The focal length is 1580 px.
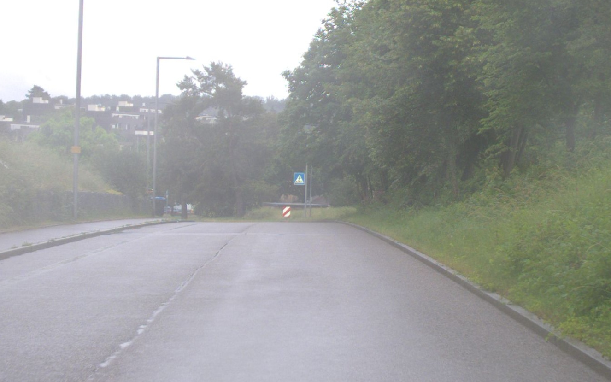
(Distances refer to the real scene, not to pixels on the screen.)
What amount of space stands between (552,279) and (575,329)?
3.58m

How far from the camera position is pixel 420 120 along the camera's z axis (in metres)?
48.6

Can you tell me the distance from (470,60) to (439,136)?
3564 millimetres

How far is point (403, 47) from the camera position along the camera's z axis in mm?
57938

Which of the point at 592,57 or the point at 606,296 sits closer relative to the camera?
the point at 606,296

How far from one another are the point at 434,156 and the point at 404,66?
10.9 ft

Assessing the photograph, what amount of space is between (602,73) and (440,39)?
788cm

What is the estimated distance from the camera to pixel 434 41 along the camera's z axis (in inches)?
1855

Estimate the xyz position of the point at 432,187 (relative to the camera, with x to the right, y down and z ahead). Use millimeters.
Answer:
(4755, -128, 58983)

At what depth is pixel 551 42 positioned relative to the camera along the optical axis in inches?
1449

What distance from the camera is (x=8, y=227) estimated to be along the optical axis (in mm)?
36183

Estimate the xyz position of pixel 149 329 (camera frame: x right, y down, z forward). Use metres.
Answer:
(-1.50, 1.32, 15.11)

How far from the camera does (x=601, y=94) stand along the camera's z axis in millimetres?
40973

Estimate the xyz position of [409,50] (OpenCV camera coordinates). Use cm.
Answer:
(326, -438, 4960)

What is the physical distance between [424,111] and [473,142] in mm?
2606

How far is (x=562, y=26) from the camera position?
3663 cm

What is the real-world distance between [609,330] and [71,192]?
120 feet

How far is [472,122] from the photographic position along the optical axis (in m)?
55.1

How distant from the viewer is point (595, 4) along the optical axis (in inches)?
1308
